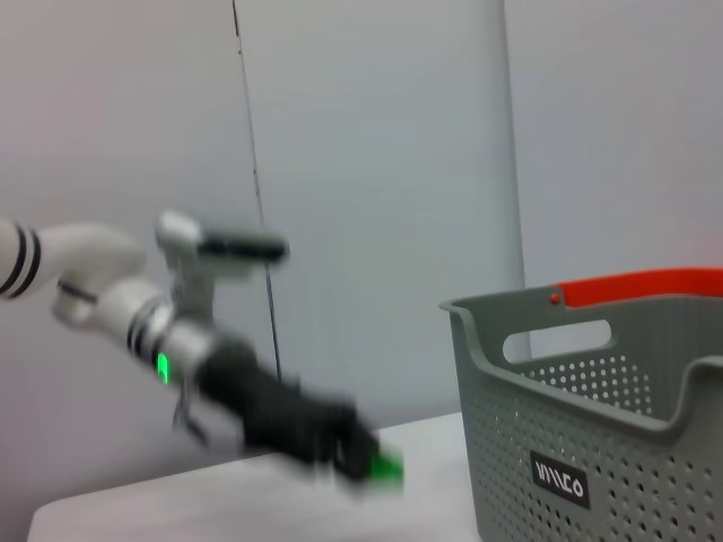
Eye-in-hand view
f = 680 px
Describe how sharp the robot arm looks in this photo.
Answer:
Blurry, as if moving
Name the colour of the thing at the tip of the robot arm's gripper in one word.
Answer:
Green
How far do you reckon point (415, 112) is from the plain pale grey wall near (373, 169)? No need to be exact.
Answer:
9 cm
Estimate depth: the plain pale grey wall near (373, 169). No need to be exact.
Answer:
90 cm
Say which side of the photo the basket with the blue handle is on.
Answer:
The basket is on the right, but its handle is red-orange, not blue.
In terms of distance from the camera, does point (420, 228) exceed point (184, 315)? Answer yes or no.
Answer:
yes
